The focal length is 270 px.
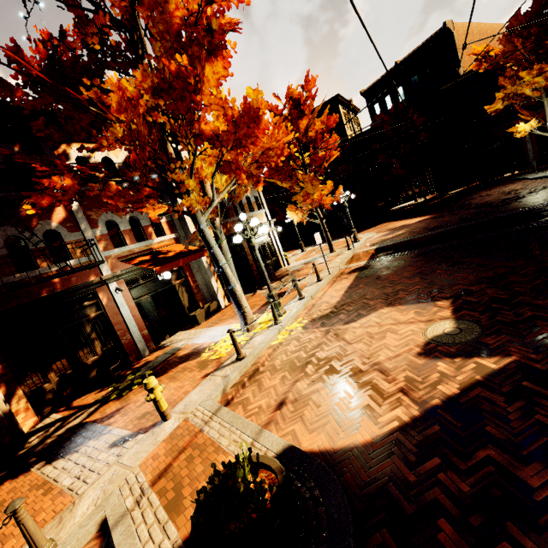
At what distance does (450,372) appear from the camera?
435cm

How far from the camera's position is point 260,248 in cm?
1789

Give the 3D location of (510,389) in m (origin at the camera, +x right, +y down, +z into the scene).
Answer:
(3.17, 1.54, 3.67)

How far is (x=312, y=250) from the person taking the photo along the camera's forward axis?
2280 cm

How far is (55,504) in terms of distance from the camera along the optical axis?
448 cm

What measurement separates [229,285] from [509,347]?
6780 millimetres

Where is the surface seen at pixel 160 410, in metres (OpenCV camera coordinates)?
(-2.31, 2.78, 5.57)

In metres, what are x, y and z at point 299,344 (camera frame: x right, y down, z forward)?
(0.66, 1.85, 7.18)

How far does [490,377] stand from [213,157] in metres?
7.27

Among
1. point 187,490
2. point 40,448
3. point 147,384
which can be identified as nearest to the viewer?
point 187,490

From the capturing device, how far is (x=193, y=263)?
13.5 m

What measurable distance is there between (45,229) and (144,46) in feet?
21.3

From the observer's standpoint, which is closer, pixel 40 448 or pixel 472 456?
pixel 472 456

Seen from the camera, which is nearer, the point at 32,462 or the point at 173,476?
the point at 173,476

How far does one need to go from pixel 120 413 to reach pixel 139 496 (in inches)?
131

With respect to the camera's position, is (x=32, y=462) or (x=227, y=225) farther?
(x=227, y=225)

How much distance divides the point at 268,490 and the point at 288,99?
52.5ft

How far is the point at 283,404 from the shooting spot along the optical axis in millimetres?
5051

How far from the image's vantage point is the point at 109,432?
602cm

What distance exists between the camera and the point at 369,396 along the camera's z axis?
176 inches

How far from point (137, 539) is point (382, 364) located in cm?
440

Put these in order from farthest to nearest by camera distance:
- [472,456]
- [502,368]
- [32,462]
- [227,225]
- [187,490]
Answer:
[227,225], [32,462], [502,368], [187,490], [472,456]

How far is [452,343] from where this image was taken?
4984 mm
